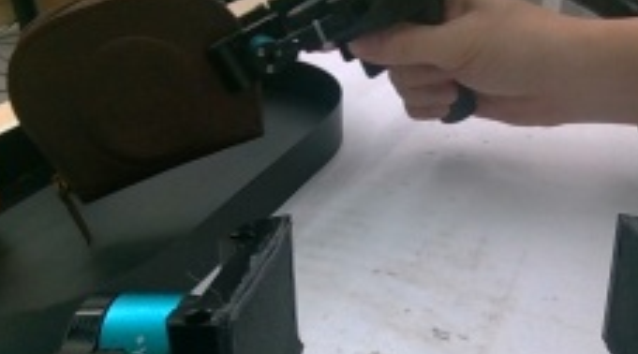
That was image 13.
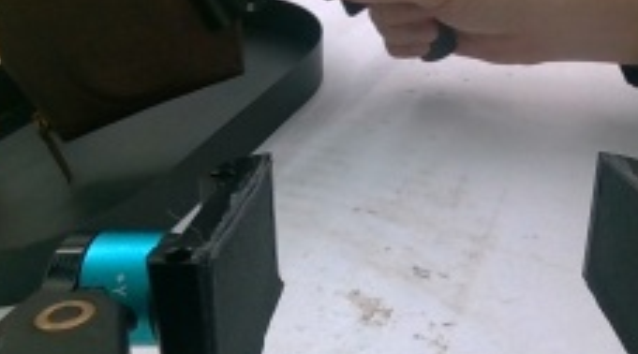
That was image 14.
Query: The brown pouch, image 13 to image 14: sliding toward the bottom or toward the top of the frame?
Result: toward the top
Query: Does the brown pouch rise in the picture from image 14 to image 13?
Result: no
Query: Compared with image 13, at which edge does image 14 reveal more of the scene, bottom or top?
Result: bottom
